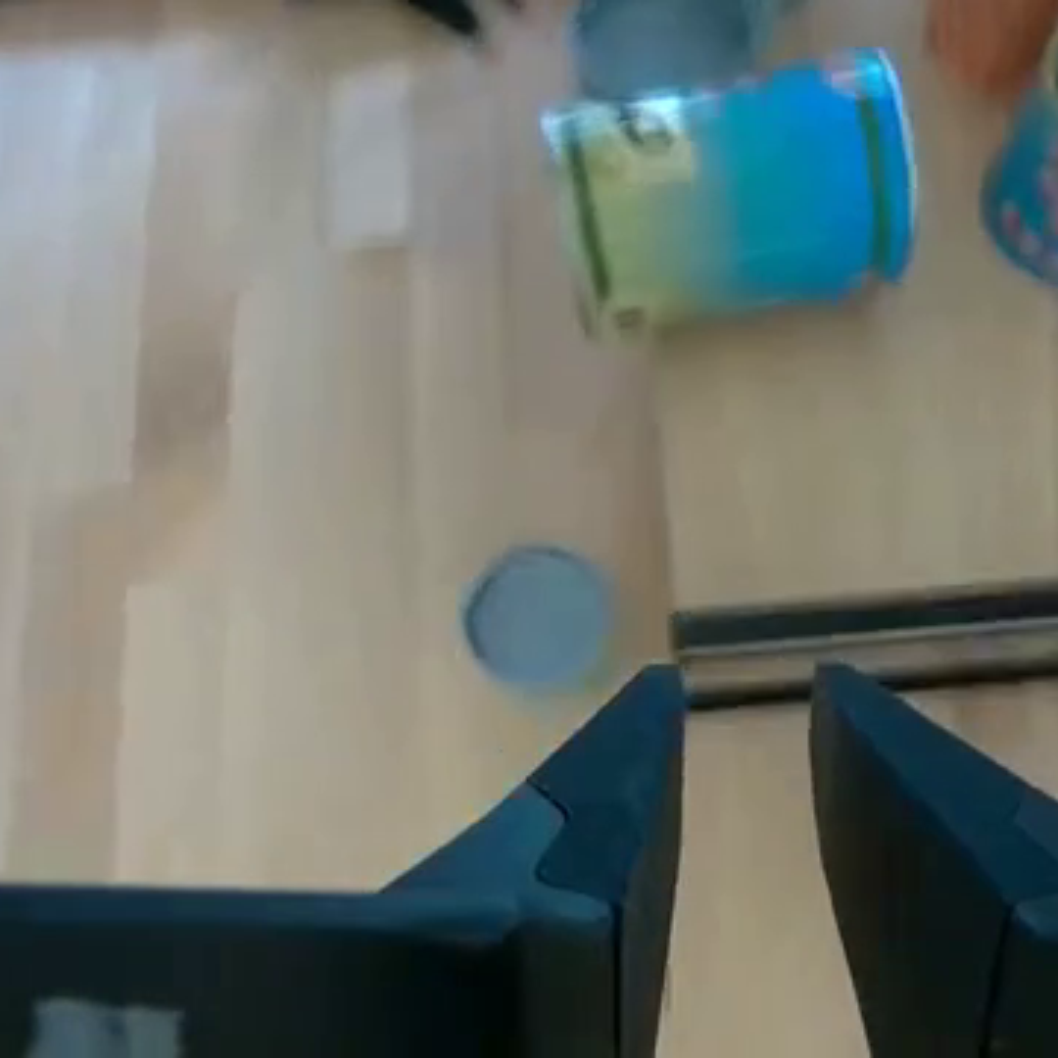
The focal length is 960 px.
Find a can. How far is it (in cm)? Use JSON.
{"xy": [739, 189], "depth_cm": 26.2}
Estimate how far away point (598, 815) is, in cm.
6.8
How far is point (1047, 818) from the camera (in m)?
0.07
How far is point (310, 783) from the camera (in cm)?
42.6
